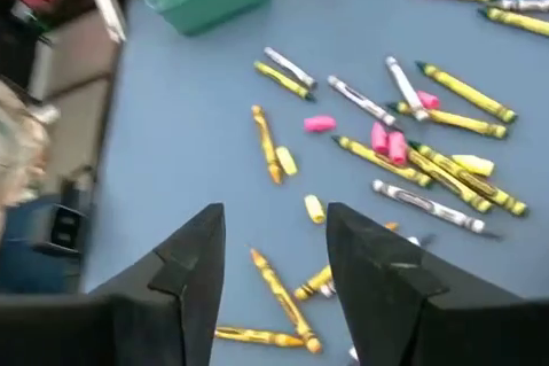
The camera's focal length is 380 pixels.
Question: how far left or right do the fingers have to go to be in line with the long yellow crayon at pixel (448, 80)
Answer in cm.
Answer: 15.5 cm right

Question: Give the along-axis distance from the fingertip plane to the long yellow crayon at pixel (448, 80). Answer in cm.
Answer: 21.2 cm

Question: Up or down from the gripper's aim in the wrist cam: how far to the long yellow crayon at pixel (448, 80) in cm?
Answer: 0.9 cm up

